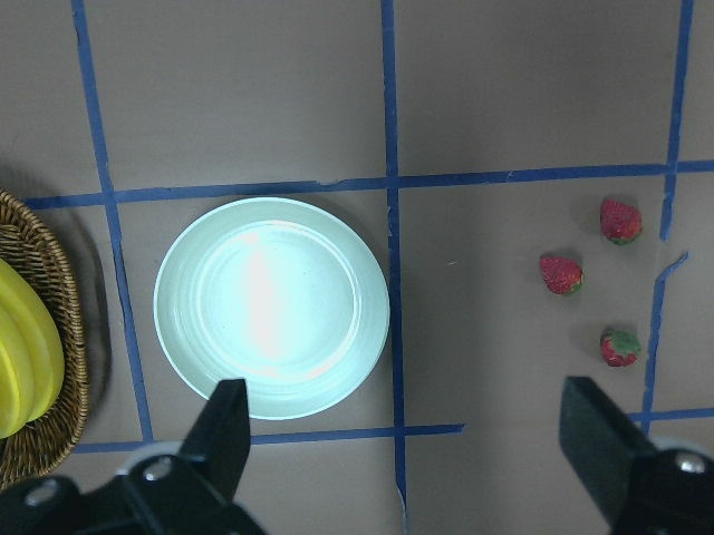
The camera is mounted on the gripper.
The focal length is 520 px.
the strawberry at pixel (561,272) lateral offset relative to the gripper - 147 mm to the right
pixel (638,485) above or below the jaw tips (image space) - below
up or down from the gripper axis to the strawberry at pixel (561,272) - down
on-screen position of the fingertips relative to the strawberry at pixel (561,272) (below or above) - below
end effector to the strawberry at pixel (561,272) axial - 284 mm
